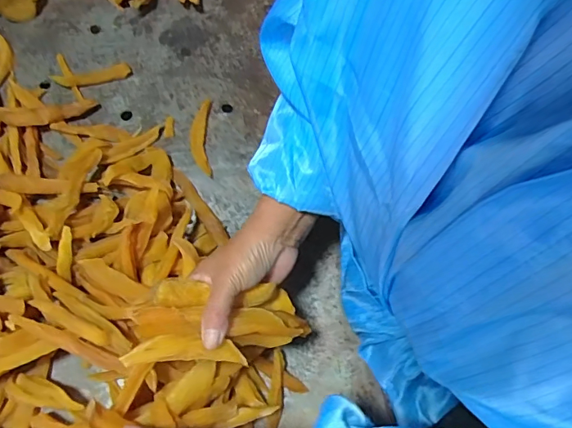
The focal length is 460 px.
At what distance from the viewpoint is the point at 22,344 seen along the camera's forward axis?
1.482ft

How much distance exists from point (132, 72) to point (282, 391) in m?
0.445

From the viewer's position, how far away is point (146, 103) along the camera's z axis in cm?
59.9

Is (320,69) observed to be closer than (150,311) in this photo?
Yes

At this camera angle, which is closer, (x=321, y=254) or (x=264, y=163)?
(x=264, y=163)

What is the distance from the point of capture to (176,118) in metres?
0.596

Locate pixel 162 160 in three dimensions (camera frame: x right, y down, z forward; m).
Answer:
(-0.150, -0.065, 0.551)

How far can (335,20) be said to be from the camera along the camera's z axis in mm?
254

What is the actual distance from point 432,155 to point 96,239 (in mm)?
411

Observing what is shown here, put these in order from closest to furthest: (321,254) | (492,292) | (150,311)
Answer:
1. (492,292)
2. (150,311)
3. (321,254)

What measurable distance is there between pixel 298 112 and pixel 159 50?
1.115 feet

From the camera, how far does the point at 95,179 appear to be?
1.825 feet

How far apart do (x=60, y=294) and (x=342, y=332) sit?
0.309m

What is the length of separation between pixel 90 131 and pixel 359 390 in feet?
1.466

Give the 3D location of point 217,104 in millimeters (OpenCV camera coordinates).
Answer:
(-92, -146, 607)

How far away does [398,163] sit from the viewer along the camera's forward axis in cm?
24.0

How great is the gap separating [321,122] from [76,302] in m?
0.321

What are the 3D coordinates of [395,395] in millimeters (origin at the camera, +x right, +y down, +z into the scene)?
(98, 164, 418)

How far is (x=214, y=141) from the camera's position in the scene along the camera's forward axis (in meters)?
0.592

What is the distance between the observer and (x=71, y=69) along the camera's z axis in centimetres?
60.8

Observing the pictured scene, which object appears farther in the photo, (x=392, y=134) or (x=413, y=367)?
(x=413, y=367)

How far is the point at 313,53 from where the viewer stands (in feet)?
0.876

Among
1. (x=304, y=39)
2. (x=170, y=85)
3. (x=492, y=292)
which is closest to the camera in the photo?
(x=492, y=292)
